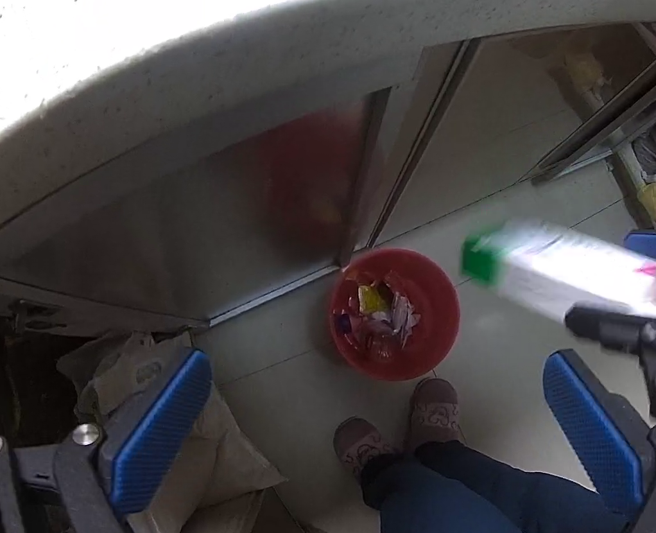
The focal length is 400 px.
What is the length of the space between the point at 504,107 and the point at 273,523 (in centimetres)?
78.3

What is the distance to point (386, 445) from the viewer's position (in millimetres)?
752

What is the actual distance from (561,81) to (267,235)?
0.340m

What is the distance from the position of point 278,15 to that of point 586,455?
15.2cm

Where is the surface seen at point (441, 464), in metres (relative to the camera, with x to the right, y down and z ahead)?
(0.182, 0.340, 0.584)

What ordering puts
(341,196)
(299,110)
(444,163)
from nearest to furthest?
1. (299,110)
2. (341,196)
3. (444,163)

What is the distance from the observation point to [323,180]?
313 mm

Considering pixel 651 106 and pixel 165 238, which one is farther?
pixel 651 106

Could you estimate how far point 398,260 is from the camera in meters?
0.655

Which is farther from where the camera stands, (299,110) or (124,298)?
(124,298)

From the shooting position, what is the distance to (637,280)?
5.31 inches

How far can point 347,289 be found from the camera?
70.8 cm

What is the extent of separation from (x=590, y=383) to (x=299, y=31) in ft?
0.446

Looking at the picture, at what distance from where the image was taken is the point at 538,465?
0.768 m

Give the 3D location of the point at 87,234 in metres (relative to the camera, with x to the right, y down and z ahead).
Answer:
(-0.150, -0.016, 0.210)

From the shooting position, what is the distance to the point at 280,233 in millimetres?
415

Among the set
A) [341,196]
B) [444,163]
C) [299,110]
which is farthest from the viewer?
[444,163]

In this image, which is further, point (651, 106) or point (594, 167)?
point (594, 167)

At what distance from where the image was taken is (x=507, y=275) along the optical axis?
0.167 m

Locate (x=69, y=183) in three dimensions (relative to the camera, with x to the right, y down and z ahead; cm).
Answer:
(-11.0, -3.1, 13.6)

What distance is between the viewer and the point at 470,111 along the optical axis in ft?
0.984

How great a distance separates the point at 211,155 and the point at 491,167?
1.602 feet

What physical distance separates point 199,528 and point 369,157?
57.7 cm
